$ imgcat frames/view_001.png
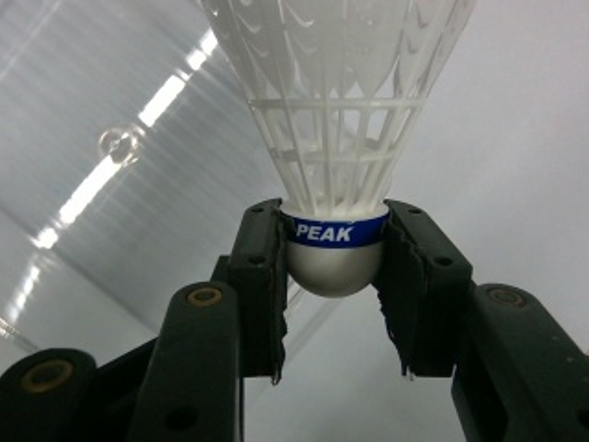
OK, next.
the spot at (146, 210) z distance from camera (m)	0.240
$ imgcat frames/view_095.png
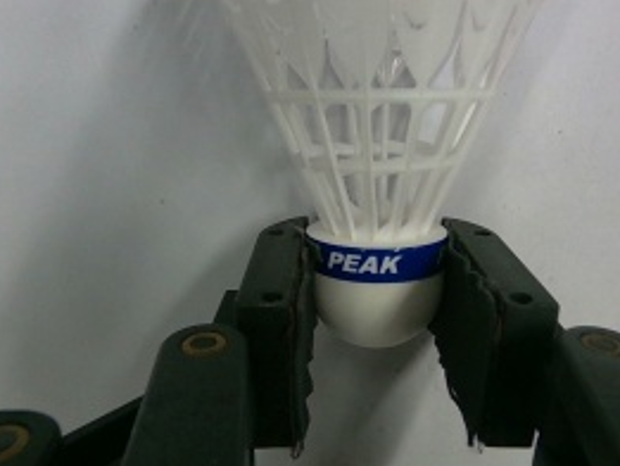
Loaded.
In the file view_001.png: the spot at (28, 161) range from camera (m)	0.234
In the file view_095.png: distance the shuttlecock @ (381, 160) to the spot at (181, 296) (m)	0.060
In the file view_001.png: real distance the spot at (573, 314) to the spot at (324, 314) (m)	0.164
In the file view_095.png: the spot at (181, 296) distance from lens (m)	0.111
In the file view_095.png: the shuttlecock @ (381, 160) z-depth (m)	0.070
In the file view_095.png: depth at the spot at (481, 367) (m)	0.071
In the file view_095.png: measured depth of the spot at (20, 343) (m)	0.110
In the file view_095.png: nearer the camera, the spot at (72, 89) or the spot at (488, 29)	spot at (488, 29)
